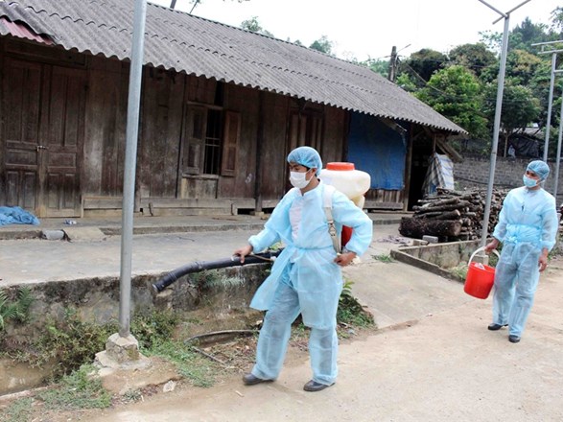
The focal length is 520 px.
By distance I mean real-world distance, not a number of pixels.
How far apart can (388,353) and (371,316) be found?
102 centimetres

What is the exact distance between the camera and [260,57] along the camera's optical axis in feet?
37.3

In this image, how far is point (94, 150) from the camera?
8.58 meters

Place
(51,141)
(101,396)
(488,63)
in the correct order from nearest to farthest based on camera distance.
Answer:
(101,396)
(51,141)
(488,63)

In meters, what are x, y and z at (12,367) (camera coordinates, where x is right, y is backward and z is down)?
(-2.09, -4.07, 1.22)

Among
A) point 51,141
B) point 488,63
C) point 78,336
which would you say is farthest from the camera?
point 488,63

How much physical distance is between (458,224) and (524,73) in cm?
2462

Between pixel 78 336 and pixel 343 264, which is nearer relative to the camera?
pixel 343 264

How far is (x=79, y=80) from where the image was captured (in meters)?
8.28

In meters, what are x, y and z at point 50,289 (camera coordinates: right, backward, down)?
(-1.94, -4.40, 0.66)

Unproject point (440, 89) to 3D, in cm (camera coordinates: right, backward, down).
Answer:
(765, -2501, -583)

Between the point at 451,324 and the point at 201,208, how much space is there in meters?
5.61

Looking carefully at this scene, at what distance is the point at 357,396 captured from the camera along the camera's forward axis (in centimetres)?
380

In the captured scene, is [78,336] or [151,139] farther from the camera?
[151,139]

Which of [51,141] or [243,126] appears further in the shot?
[243,126]

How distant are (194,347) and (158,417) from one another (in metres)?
1.31

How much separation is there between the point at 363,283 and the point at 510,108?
2171 centimetres

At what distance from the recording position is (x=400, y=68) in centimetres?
3426

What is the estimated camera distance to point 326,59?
1530cm

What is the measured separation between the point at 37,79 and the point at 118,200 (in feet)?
7.47

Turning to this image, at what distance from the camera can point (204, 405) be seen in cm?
351

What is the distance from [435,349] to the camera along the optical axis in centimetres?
504

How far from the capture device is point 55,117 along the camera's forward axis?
809 cm
